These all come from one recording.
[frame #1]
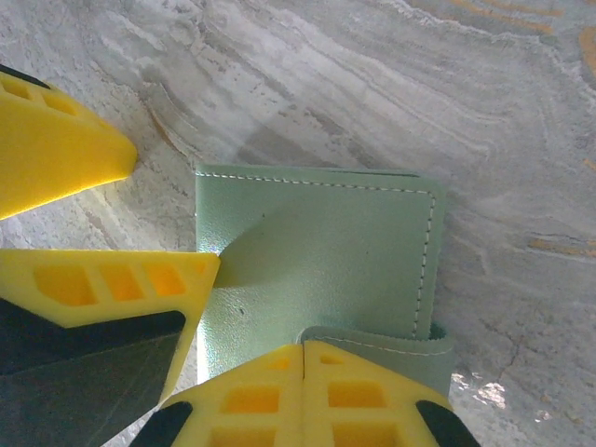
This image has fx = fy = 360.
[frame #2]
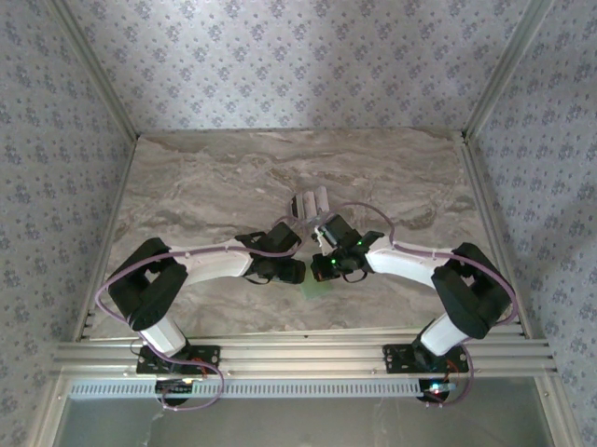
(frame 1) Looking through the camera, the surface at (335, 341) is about 9.7cm away.
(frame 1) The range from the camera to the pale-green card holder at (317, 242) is 10.0cm.
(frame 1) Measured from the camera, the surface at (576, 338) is 9.1cm away.
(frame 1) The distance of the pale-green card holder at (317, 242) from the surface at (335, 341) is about 2.7cm.
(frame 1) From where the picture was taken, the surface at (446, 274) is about 10.2cm away.
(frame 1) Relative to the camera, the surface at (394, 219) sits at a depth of 9.1cm.
